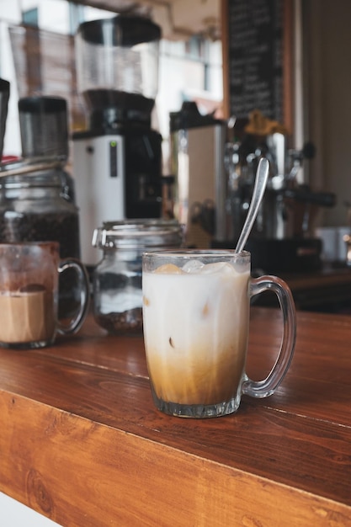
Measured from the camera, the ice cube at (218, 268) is 797 millimetres away.
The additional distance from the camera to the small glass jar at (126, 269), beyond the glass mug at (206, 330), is 300 millimetres.
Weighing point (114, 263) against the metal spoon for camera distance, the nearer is the metal spoon.
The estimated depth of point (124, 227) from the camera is 1092 millimetres.
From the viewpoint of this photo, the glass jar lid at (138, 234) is 1094 millimetres away.
